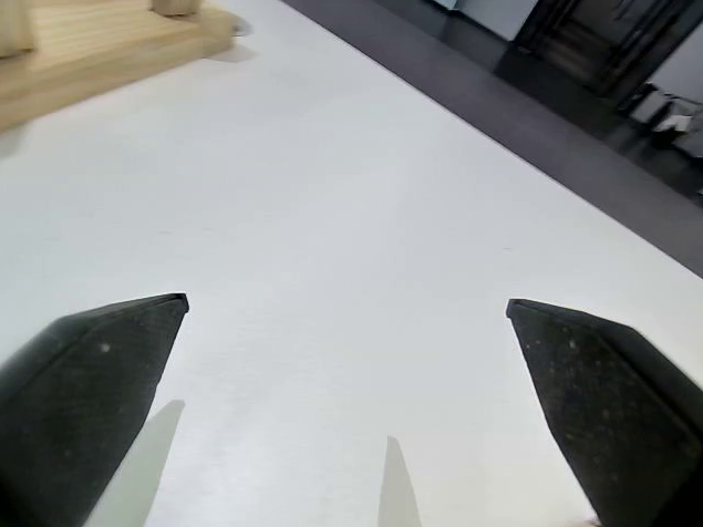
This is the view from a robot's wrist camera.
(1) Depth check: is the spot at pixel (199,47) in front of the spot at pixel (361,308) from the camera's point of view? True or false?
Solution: False
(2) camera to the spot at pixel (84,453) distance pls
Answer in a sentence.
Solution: The spot at pixel (84,453) sits about 59 mm away.
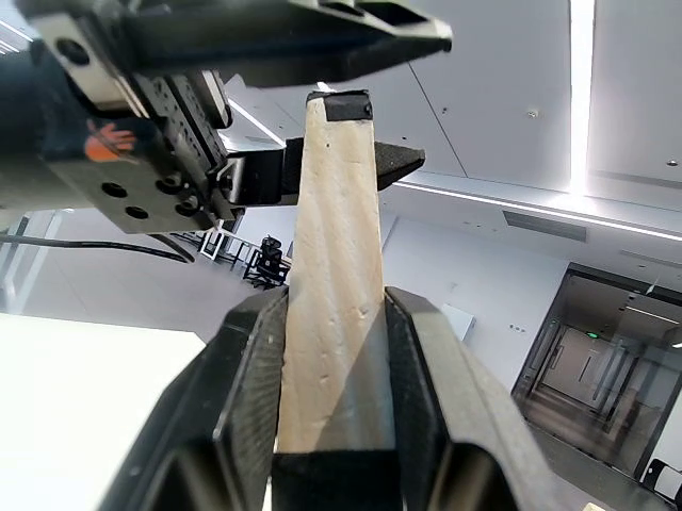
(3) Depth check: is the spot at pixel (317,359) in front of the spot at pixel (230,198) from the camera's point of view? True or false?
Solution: True
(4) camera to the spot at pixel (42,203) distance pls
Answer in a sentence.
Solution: The spot at pixel (42,203) sits about 138 mm away.
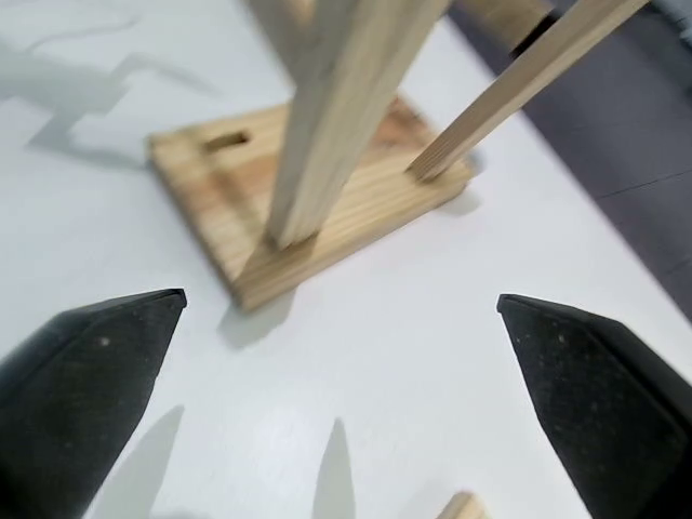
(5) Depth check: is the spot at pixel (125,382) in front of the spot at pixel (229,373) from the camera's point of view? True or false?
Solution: True
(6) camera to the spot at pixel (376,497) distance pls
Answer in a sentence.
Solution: The spot at pixel (376,497) sits about 175 mm away.
